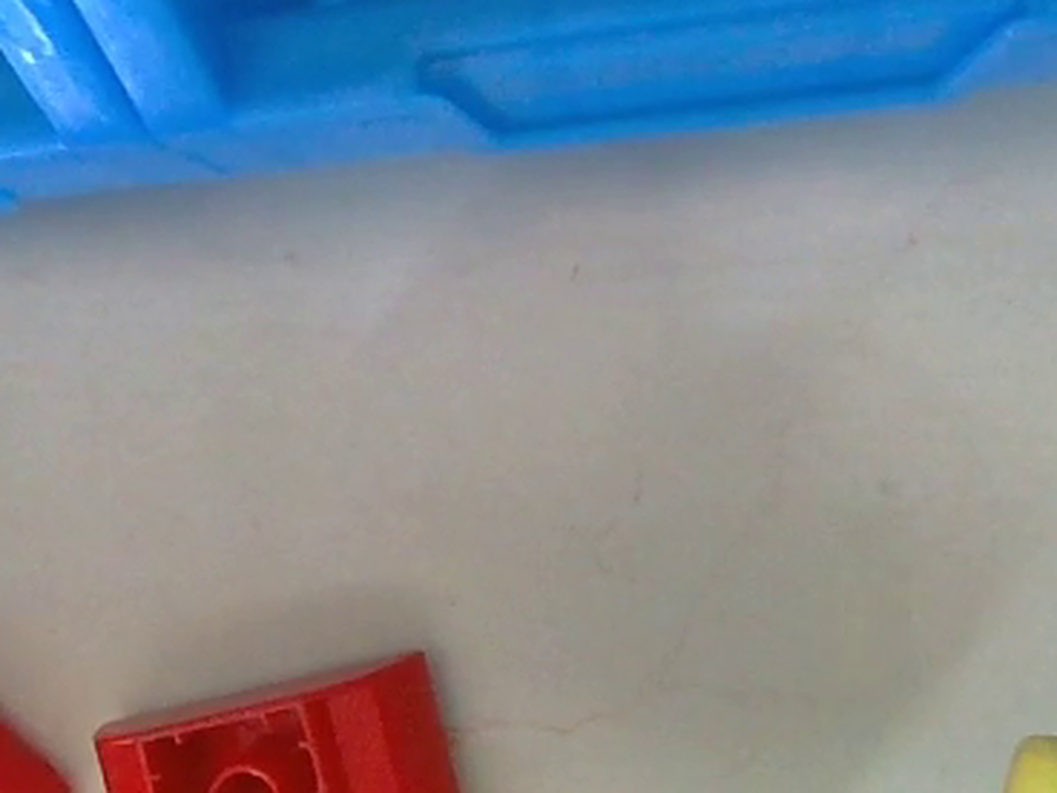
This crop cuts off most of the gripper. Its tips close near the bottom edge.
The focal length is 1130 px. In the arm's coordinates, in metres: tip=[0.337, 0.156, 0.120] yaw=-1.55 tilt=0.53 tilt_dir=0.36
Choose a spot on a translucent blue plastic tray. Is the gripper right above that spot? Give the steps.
Translucent blue plastic tray: at (702, 56)
Where the gripper would land: (592, 598)
Gap right in the image ≈ 0.018 m
Gap up in the image ≈ 0.080 m
Image right, in the arm's axes = (cos(yaw), sin(yaw)) = (cos(-1.55), sin(-1.55)) = (0.021, -1.000)
Image up, in the arm's axes = (-sin(yaw), cos(yaw)) = (1.000, 0.021)
Move = gap right · image right + gap up · image up = 0.018 · (0.021, -1.000) + 0.080 · (1.000, 0.021) = (0.080, -0.016) m
Target = tip + move = (0.337, 0.156) + (0.080, -0.016) = (0.417, 0.140) m
Distance to move = √(0.080² + (-0.016)²) = 0.082 m
Lined up (within 0.02 m)? 0.082 ≥ 0.02, so no
